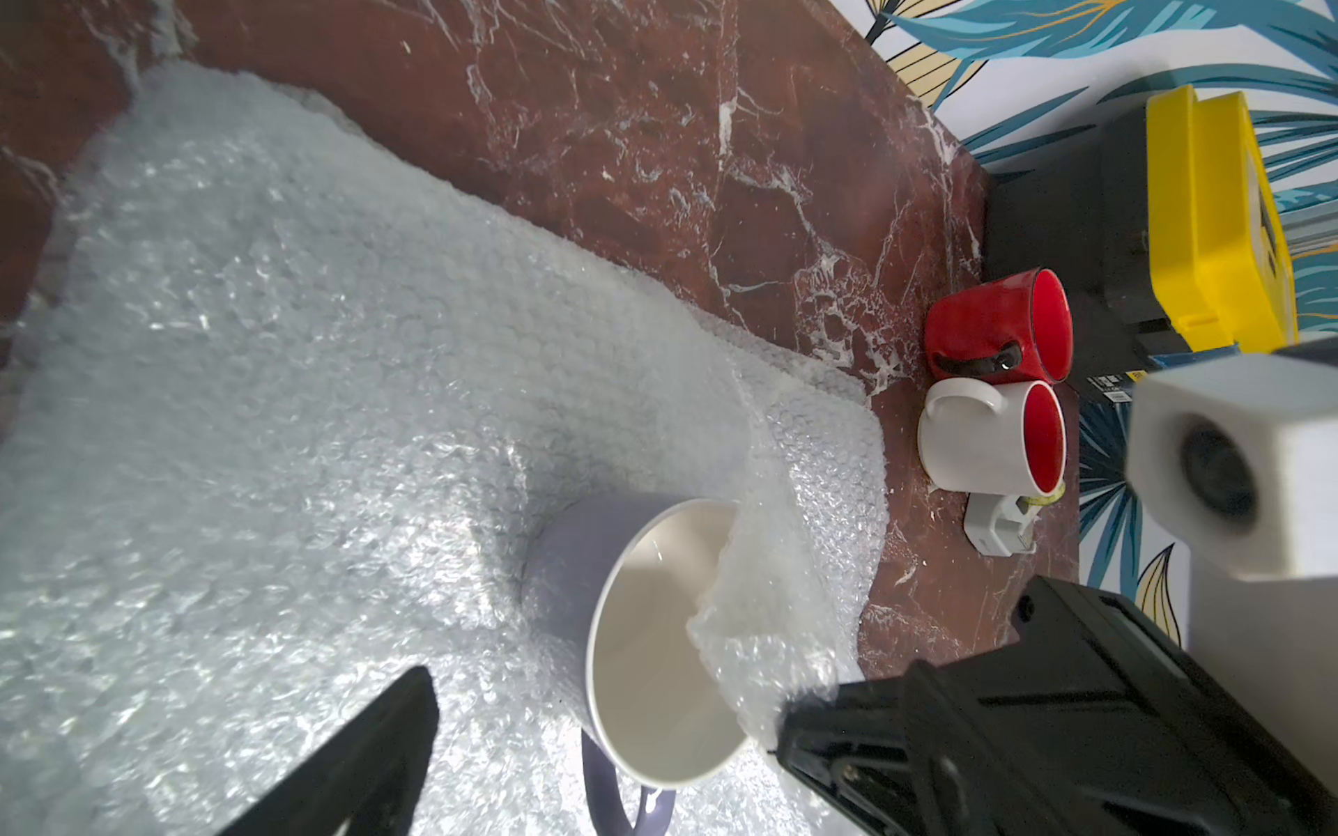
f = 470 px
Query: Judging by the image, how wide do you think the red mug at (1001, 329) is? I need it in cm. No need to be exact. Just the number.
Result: 8
